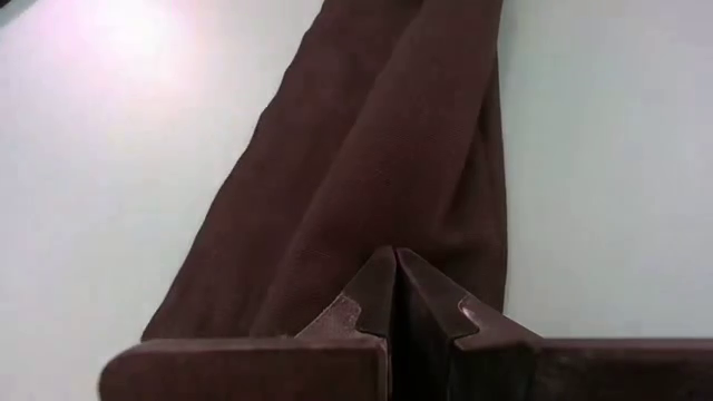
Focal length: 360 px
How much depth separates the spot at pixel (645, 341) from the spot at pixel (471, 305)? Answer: The range offset of the spot at pixel (471, 305) beyond the spot at pixel (645, 341) is 0.034 m.
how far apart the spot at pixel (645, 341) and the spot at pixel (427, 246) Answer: Between the spot at pixel (645, 341) and the spot at pixel (427, 246), the distance is 0.091 m.
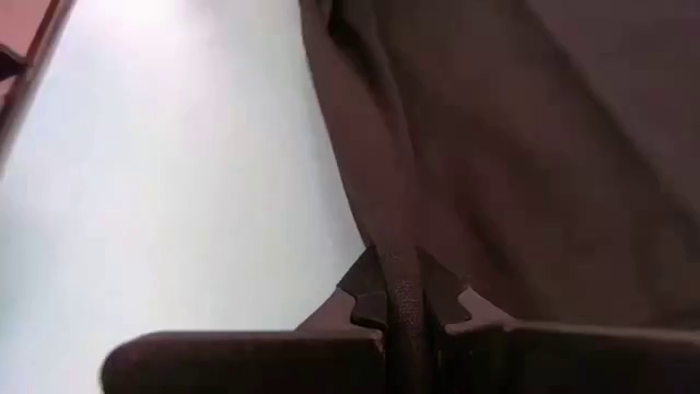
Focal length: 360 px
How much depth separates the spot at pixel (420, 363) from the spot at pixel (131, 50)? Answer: The range offset of the spot at pixel (131, 50) beyond the spot at pixel (420, 363) is 0.216 m.
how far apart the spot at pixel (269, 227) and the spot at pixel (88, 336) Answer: Between the spot at pixel (269, 227) and the spot at pixel (88, 336), the distance is 0.116 m.
